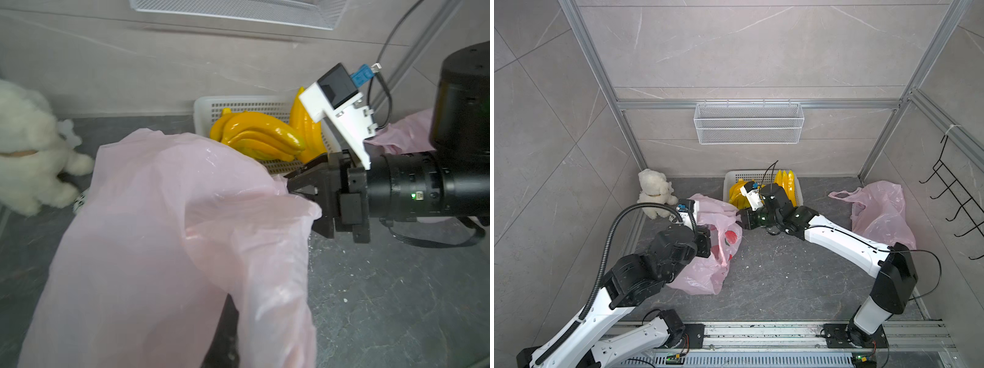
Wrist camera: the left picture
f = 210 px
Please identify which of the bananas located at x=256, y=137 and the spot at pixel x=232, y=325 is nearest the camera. The spot at pixel x=232, y=325, I think.
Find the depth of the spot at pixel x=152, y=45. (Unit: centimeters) Its depth is about 50.6 centimeters.
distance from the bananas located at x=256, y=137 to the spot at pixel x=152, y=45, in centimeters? Looks like 34.6 centimeters.
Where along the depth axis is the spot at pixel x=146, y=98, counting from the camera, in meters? 0.605 meters from the camera.
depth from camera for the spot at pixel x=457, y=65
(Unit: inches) That's 5.4 inches.
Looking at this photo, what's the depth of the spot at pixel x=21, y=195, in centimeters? Depth: 38.3 centimeters.
